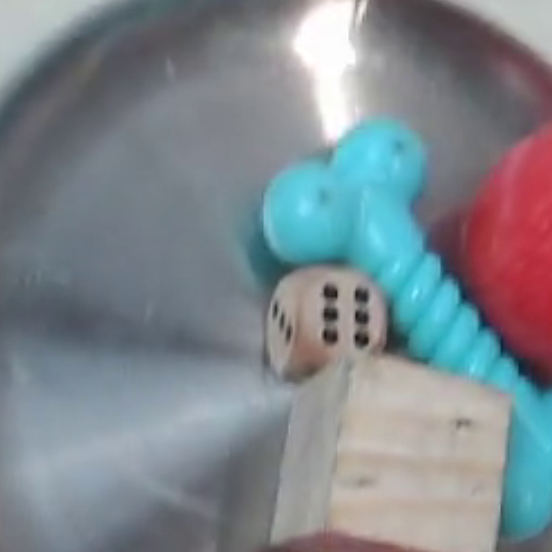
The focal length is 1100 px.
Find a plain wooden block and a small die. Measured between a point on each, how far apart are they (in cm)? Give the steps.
Plain wooden block: at (396, 443), depth ≈ 29.7 cm
Small die: at (327, 313), depth ≈ 32.5 cm
Offset in the image plane ≈ 4.0 cm
Depth offset = 32.5 - 29.7 = 2.8 cm
Distance = sqrt(offset in the image plane^2 + depth offset^2) = sqrt(4.0^2 + 2.8^2) = 4.9 cm
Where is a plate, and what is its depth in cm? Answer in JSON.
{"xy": [99, 410], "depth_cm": 31.7}
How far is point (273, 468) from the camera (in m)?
0.332
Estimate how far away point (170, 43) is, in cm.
34.4
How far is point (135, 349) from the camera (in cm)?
32.5
